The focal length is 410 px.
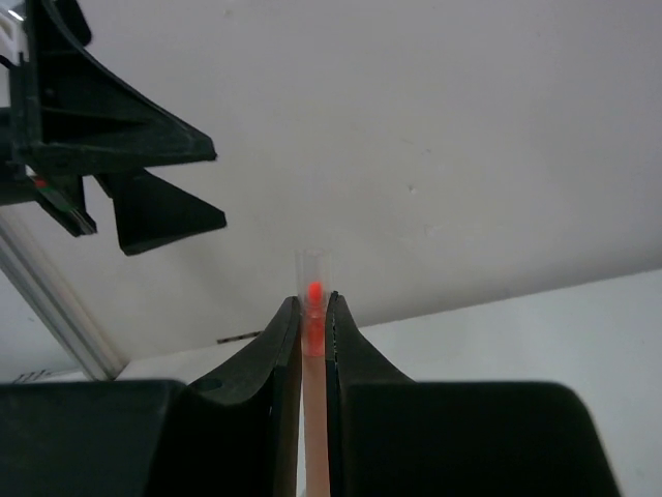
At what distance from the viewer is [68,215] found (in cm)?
24.1

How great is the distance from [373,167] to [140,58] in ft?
0.993

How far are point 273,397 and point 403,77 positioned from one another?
453 millimetres

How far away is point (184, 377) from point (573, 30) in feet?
2.178

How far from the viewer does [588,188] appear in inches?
19.07

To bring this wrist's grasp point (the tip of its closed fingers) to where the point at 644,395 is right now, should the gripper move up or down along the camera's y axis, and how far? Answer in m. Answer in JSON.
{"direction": "down", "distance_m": 0.108}

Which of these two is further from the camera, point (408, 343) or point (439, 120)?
point (408, 343)

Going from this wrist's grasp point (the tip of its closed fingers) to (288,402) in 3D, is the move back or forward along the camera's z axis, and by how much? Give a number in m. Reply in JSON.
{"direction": "back", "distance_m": 0.090}

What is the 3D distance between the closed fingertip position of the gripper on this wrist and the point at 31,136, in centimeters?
15.3

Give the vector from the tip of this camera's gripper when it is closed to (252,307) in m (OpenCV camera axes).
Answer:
(-0.118, 0.066, 0.480)

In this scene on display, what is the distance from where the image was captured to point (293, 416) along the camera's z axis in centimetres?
6.3

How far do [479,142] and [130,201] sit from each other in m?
0.375

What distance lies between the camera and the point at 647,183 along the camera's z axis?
1.554ft

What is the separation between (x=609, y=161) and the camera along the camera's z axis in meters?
0.467

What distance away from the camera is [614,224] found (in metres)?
0.500

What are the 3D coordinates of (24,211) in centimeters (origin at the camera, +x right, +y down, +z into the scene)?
(-44.8, -5.7, 58.6)

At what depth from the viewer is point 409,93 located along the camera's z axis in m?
0.459

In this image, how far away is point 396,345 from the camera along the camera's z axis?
527 mm

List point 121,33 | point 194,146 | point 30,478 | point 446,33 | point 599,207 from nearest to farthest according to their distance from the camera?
point 30,478
point 194,146
point 446,33
point 121,33
point 599,207

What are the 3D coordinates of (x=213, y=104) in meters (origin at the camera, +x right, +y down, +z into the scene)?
(-0.143, -0.177, 0.488)

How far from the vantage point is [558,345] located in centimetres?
43.8

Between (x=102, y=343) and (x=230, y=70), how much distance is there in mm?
504

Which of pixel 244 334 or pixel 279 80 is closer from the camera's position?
pixel 279 80

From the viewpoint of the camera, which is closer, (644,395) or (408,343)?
(644,395)

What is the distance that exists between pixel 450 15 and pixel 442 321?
1.173ft

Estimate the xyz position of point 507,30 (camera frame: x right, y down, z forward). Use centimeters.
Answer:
(18.1, -22.9, 41.9)

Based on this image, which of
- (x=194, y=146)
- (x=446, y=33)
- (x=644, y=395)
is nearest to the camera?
(x=194, y=146)
